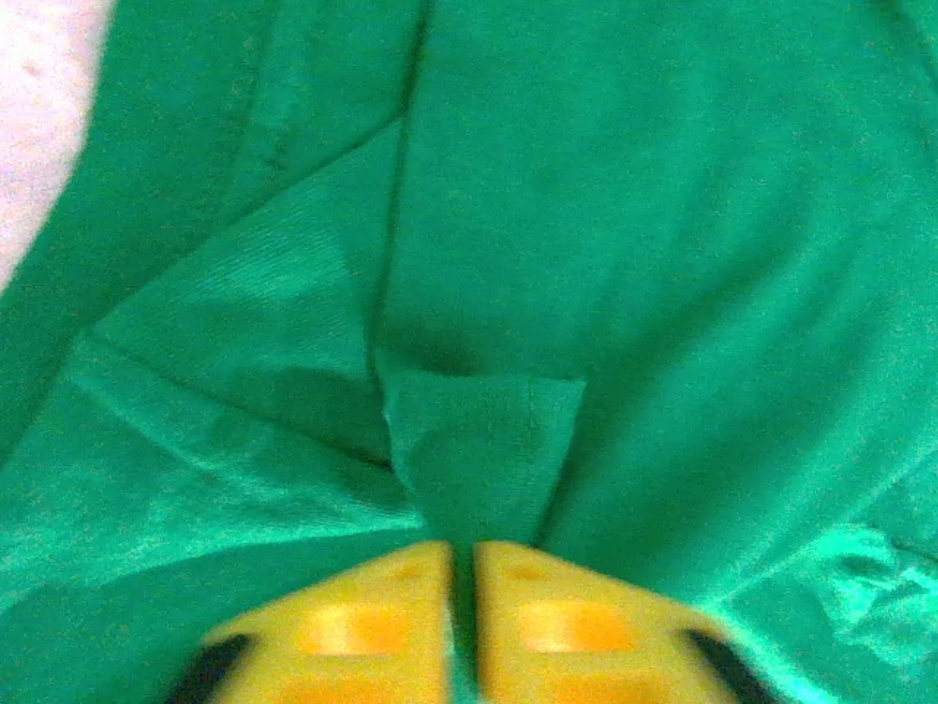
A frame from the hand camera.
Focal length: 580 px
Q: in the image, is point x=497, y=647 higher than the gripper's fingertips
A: no
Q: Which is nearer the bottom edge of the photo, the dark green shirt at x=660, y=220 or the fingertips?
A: the fingertips
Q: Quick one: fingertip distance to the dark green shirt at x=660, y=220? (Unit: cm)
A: about 8.1 centimeters
